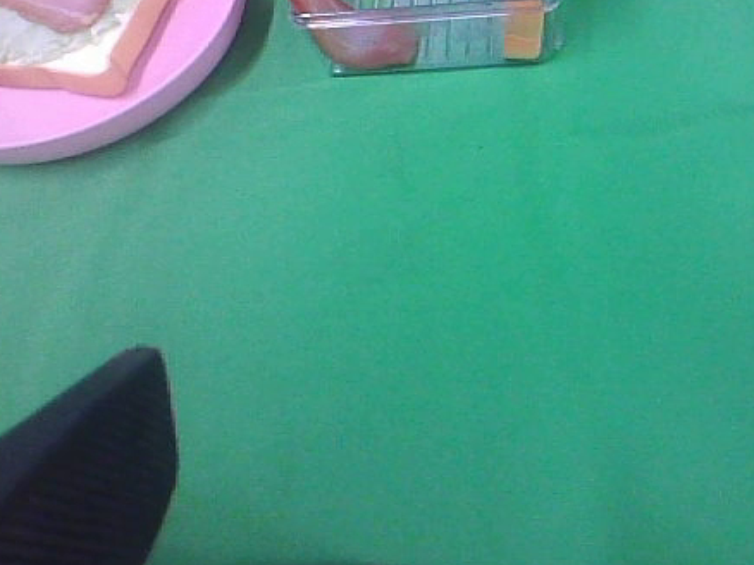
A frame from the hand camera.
1. Going 0.56 m along the direction the fingers point: short of the bread slice at [97, 68] still?
1) No
2) Yes
1
2. Where's the bread slice at [97, 68] relative to the claw, left or right?
1) right
2) left
2
